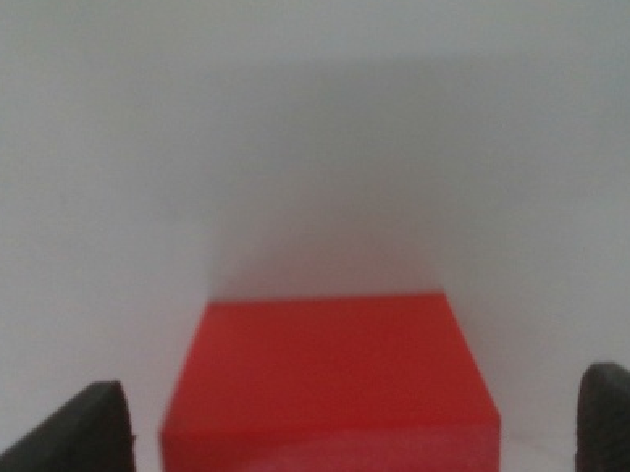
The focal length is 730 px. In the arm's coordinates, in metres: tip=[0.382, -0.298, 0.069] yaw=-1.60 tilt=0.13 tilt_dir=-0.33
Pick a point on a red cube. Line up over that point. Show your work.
Red cube: at (328, 406)
Going straight down, the gripper lands at: (371, 420)
Gap right in the picture ≈ -0.006 m
Gap up in the picture ≈ 0.005 m
Picture right, in the arm's axes = (cos(yaw), sin(yaw)) = (cos(-1.60), sin(-1.60)) = (-0.029, -1.000)
Picture up, in the arm's axes = (-sin(yaw), cos(yaw)) = (1.000, -0.029)
Move = gap right · picture right + gap up · picture up = -0.006 · (-0.029, -1.000) + 0.005 · (1.000, -0.029) = (0.005, 0.006) m
Goal = tip + move = (0.382, -0.298) + (0.005, 0.006) = (0.387, -0.292) m
Distance to move = √(0.005² + 0.006²) = 0.008 m
Already lined up (within 0.02 m)? 0.008 < 0.02, so yes
